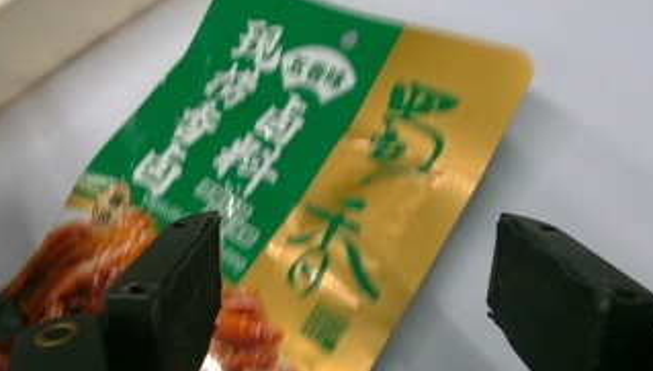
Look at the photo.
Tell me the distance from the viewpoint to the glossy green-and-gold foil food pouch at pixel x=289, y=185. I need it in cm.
Around 18.9 cm.

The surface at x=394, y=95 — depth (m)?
It's about 0.196 m away.

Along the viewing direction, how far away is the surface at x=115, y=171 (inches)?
Its depth is about 8.1 in.

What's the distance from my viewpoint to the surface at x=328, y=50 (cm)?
Its depth is about 21.4 cm.

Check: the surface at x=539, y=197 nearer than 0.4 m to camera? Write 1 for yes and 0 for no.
1

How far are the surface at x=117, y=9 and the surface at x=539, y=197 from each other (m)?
Just about 0.245 m.

